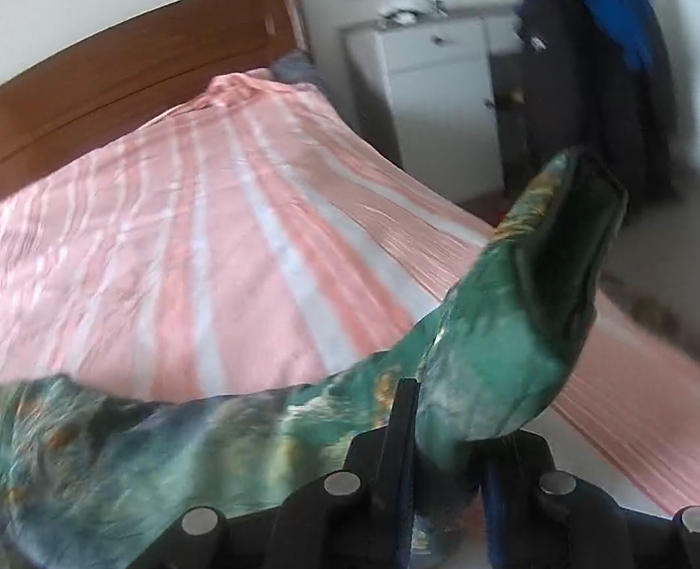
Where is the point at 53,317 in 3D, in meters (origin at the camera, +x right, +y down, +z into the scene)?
(-0.482, 0.054, 0.634)

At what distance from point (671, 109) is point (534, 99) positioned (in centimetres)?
62.6

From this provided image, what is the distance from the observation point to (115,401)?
1.130 feet

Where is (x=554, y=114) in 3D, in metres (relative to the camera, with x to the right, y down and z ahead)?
(0.688, -0.594, 1.419)

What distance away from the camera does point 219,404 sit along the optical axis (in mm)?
315

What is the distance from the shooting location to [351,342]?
1.232 ft

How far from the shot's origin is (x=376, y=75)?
1.65 m

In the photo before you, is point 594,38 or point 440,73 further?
point 440,73

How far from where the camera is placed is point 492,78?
5.523ft

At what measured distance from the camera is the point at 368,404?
0.26 meters

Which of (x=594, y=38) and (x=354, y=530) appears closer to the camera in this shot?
(x=354, y=530)

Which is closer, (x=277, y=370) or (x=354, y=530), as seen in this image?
(x=354, y=530)

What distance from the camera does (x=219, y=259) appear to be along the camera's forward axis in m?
0.62

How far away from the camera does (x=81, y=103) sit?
5.118 feet

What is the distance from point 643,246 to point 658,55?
78.2cm

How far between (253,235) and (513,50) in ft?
5.12

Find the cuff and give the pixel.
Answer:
(579, 201)

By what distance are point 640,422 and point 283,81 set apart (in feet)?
5.79

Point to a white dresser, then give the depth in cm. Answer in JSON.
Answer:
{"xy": [432, 87], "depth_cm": 164.1}
